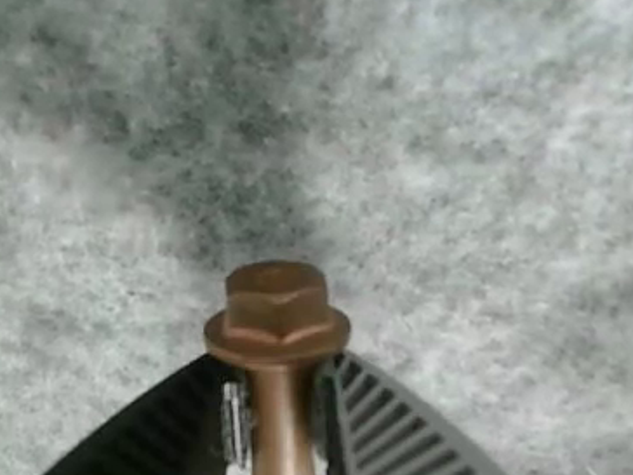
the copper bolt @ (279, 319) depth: 5 inches
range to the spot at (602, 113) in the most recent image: 5 inches
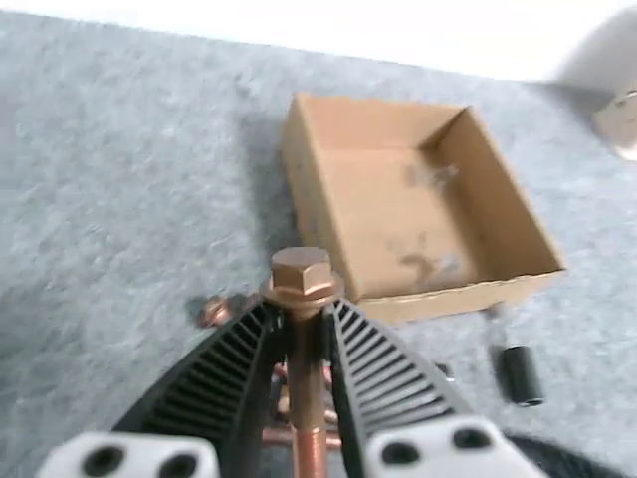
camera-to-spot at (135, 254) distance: 11 inches
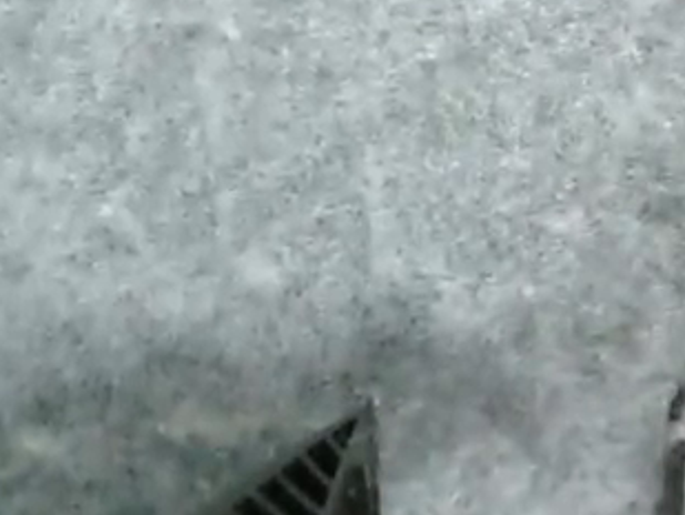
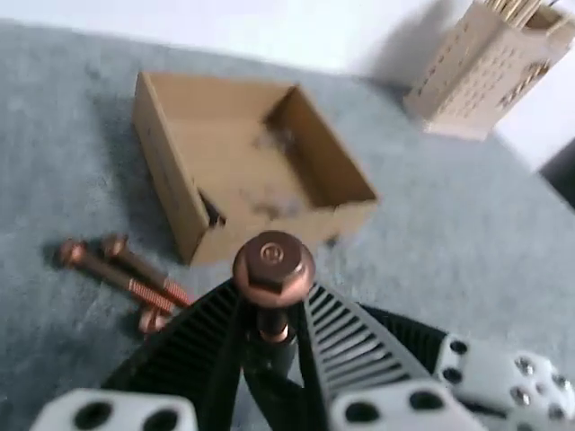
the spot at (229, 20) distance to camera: 18 inches
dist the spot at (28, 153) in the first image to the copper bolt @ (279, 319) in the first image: 2 inches
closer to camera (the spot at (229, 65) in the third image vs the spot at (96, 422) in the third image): the spot at (96, 422) in the third image
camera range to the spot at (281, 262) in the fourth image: 4 inches
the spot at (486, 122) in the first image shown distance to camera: 5 inches
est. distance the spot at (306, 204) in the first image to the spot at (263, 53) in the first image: 1 inch
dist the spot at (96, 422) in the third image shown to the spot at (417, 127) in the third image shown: 3 inches
